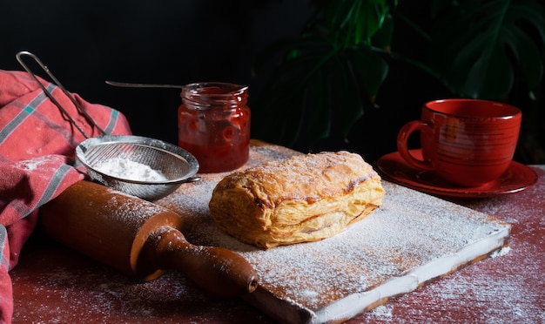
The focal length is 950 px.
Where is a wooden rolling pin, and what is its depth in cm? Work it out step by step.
Pixel: (140, 239)
Endpoints: (46, 204), (255, 284)
Span in pixels = √((255 − 46)² + (284 − 204)²) = 224 px
Physical span ≈ 17.7 cm
Depth = focal length × physical span / span in pixels = 950 × 17.7 / 224 = 75.1 cm
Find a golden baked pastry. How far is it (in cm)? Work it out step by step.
Pixel: (296, 198)
Endpoints: (211, 213), (380, 184)
Span in pixels = √((380 − 211)² + (213 − 184)²) = 171 px
Physical span ≈ 14.4 cm
Depth = focal length × physical span / span in pixels = 950 × 14.4 / 171 = 80.0 cm
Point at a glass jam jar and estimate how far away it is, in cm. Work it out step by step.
Pixel: (215, 124)
Endpoints: (207, 83), (223, 171)
Span in pixels = √((223 − 207)² + (171 − 83)²) = 89 px
Physical span ≈ 8.9 cm
Depth = focal length × physical span / span in pixels = 950 × 8.9 / 89 = 95.0 cm
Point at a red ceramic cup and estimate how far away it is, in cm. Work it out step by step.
Pixel: (464, 139)
Endpoints: (397, 144), (518, 136)
Span in pixels = √((518 − 397)² + (144 − 136)²) = 121 px
Physical span ≈ 11.8 cm
Depth = focal length × physical span / span in pixels = 950 × 11.8 / 121 = 92.6 cm
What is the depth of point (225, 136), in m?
0.95
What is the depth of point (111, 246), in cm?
75.6
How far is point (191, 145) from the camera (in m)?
0.96
